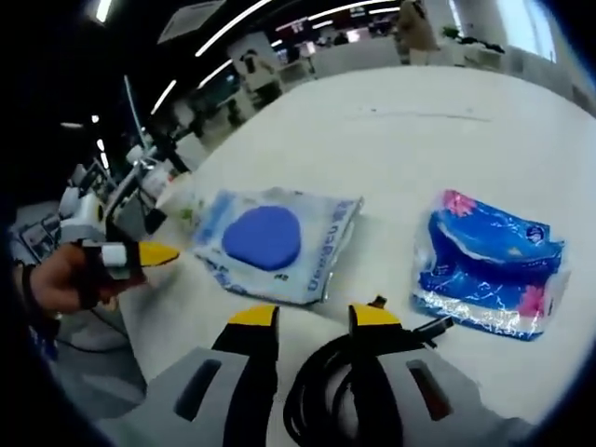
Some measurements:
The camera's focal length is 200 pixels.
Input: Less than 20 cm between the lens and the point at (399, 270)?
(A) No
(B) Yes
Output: (B)
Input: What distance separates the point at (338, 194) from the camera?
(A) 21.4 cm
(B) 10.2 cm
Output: (A)
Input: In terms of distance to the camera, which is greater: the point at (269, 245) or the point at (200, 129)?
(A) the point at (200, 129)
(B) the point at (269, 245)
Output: (A)
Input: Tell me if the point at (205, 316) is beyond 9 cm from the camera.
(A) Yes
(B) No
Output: (A)
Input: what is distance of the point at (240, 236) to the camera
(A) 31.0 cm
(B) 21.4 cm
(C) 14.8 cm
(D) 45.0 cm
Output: (B)
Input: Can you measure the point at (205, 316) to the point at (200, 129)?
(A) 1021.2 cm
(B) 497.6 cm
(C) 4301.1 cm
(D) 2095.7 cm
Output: (B)
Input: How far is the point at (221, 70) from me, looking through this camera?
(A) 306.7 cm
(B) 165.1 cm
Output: (A)
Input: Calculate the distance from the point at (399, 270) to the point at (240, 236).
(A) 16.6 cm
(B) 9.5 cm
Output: (A)
